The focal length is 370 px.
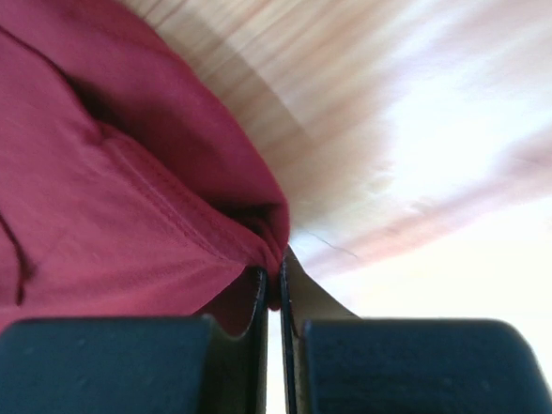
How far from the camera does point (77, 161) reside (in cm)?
15.9

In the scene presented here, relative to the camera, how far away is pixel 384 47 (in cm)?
12.5

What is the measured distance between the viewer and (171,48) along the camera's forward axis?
0.137 metres

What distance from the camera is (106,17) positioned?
133mm

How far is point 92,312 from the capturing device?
19.6cm

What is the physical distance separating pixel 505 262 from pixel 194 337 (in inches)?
6.18

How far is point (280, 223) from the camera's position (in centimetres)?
15.3

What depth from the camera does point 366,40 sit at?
12.5 cm

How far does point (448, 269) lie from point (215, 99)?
0.396ft

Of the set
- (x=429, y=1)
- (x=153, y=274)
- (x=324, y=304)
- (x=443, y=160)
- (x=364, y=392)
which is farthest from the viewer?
(x=153, y=274)

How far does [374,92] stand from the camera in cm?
13.1

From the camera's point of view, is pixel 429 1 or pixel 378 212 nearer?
pixel 429 1

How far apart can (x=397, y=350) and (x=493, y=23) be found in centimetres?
12.6

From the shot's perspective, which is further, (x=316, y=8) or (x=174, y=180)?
(x=174, y=180)

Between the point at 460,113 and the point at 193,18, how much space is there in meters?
0.102

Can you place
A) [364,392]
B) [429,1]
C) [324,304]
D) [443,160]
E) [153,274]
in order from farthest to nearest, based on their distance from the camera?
[153,274] > [443,160] > [429,1] > [324,304] > [364,392]

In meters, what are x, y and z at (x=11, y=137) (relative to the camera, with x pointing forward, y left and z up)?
(0.161, 0.118, 0.031)

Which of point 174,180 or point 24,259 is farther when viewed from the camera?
point 24,259

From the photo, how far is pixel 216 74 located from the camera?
0.138 m

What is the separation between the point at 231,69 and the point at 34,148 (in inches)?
3.84

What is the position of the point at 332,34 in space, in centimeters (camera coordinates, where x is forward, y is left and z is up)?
(12.6, -2.0, 6.0)

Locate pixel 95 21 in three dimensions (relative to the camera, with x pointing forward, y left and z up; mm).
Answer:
(133, 67, 69)

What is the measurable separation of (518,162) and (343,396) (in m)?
0.137
